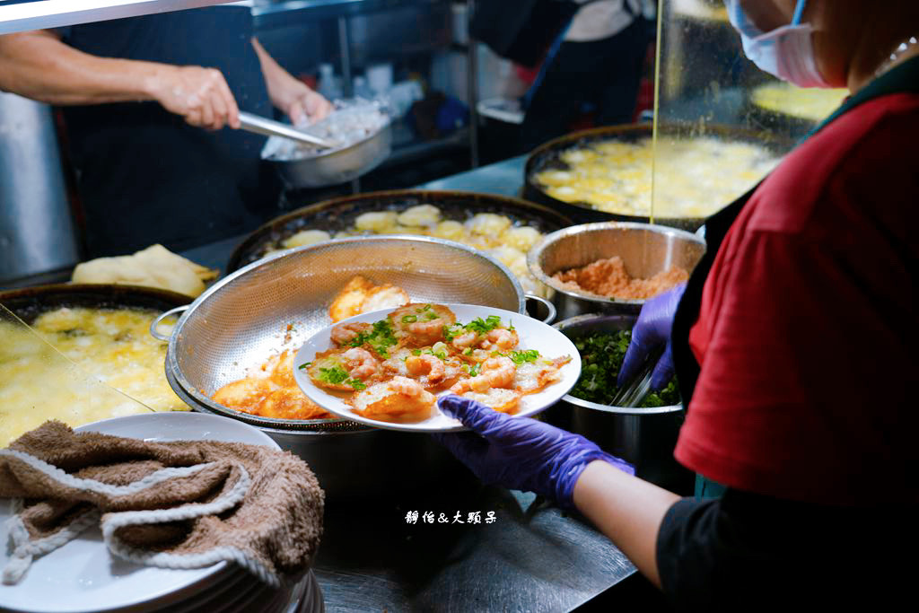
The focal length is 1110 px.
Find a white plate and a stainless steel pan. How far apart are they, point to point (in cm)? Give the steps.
White plate: pixel (464, 314), depth ≈ 110.9 cm
Stainless steel pan: pixel (298, 313), depth ≈ 126.6 cm
Offset across the image ≈ 19.0 cm
Depth offset = 126.6 - 110.9 = 15.7 cm
Straight-line distance = √(offset across the image² + depth offset²) = √(19.0² + 15.7²) = 24.6 cm
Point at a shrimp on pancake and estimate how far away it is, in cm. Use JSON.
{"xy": [395, 400], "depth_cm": 93.3}
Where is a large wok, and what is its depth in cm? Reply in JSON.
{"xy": [389, 200], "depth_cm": 160.6}
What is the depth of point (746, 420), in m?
0.725
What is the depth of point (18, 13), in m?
0.874
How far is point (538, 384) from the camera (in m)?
0.984
